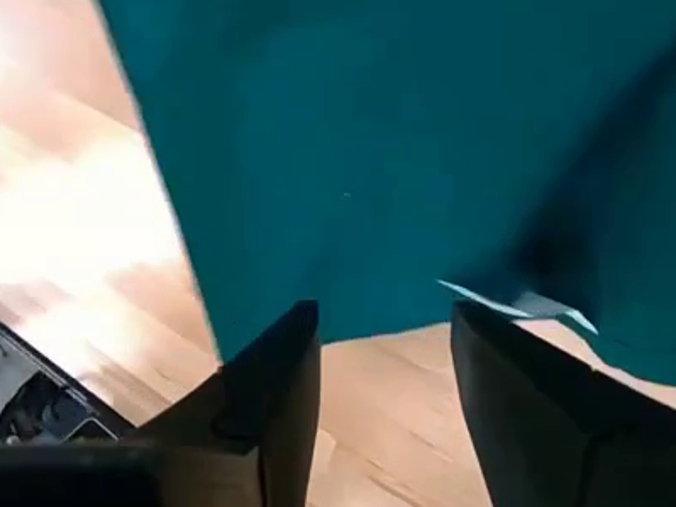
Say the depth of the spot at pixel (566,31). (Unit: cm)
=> 12.8 cm
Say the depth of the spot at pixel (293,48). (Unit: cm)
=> 17.1 cm
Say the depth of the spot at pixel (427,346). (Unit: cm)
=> 23.1 cm
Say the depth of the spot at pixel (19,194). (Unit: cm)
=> 37.5 cm
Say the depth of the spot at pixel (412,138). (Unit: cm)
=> 16.5 cm
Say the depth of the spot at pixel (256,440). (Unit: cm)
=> 5.8 cm
